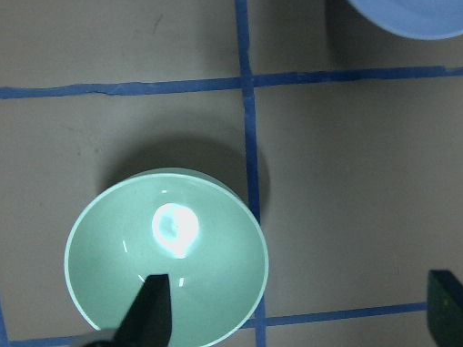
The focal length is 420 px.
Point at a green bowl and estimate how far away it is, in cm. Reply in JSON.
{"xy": [171, 221], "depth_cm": 37.0}
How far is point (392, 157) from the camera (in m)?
0.39
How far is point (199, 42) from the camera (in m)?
0.35
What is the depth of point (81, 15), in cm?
33.4
